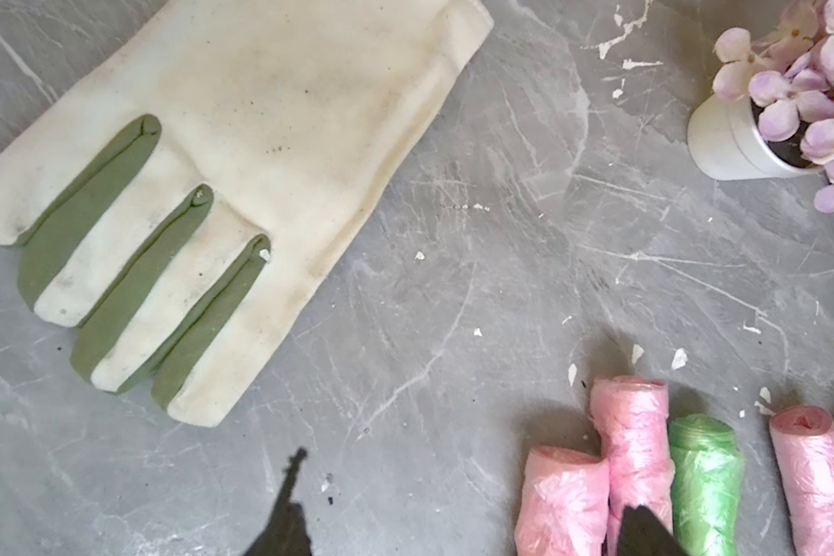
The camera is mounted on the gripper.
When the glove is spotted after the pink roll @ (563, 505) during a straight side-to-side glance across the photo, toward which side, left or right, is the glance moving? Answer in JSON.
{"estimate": "left"}

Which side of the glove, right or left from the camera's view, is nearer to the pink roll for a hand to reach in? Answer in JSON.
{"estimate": "right"}

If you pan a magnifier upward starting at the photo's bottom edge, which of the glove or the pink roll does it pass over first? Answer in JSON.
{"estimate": "the pink roll"}

